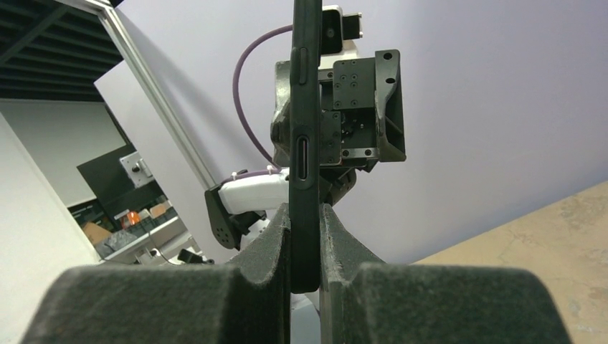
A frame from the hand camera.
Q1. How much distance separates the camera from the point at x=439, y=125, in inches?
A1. Close to 28.0 inches.

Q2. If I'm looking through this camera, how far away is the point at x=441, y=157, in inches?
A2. Close to 28.6 inches.

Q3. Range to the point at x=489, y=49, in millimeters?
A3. It's 663 millimeters away.

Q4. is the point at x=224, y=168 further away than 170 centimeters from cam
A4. no

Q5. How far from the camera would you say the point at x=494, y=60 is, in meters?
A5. It's about 0.666 meters away.

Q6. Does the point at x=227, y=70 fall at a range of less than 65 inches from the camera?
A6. yes

